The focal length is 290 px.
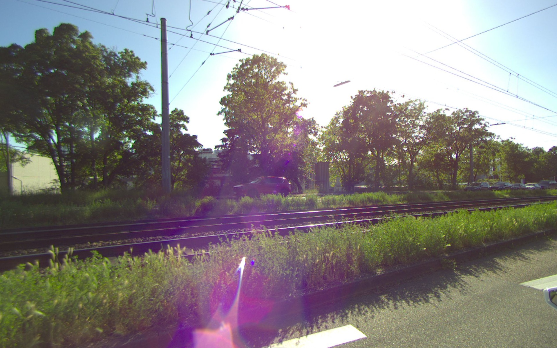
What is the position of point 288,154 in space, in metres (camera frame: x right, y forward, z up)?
(0.90, 31.43, 2.27)

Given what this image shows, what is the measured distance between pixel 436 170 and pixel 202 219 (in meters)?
54.2

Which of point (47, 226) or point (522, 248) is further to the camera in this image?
point (47, 226)

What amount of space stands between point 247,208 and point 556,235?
996 centimetres

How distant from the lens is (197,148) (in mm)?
28108

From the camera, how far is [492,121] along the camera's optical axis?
115 ft

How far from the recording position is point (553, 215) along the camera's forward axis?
8800mm

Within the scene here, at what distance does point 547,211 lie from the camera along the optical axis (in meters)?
8.86

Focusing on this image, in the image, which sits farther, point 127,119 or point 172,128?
point 172,128

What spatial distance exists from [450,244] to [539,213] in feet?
17.4

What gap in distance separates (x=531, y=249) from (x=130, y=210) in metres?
11.2

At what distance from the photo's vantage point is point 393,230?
5323mm

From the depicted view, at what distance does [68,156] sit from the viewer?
2025cm

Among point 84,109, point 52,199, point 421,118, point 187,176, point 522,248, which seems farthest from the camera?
point 421,118

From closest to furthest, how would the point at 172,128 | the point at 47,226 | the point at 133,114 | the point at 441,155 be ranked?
the point at 47,226 < the point at 133,114 < the point at 172,128 < the point at 441,155

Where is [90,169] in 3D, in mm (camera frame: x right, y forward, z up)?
(-15398, 23070, 514)

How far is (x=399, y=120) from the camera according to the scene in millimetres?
40377

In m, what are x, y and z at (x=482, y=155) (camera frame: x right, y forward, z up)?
(36.99, 52.32, 3.74)

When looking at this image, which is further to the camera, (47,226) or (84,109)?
(84,109)

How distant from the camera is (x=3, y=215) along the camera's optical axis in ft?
25.8

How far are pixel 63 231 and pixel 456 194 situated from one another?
24.2 metres

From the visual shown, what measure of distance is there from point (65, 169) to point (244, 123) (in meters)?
14.6

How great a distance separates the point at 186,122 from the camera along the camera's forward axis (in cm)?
2466
